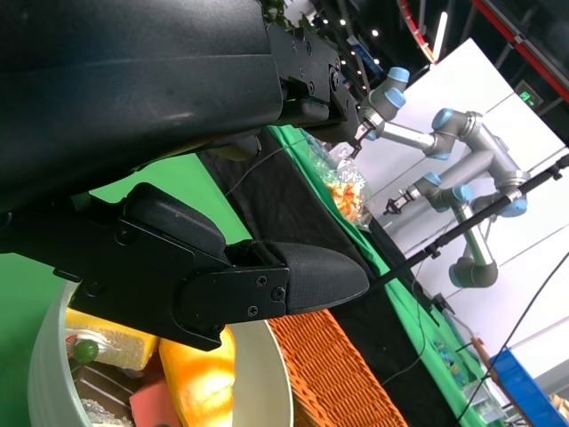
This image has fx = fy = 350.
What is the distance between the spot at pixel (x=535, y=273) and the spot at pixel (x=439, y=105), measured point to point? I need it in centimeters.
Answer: approx 103.1 cm
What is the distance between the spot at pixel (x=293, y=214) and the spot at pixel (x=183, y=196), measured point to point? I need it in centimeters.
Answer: approx 47.9 cm
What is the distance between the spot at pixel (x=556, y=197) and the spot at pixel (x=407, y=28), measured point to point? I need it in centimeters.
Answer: approx 334.5 cm
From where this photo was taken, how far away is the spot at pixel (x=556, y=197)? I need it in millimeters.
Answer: 1788 mm or so.
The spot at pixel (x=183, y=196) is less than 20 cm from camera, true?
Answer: nope
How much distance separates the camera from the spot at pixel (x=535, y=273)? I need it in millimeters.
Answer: Close to 1836 mm.
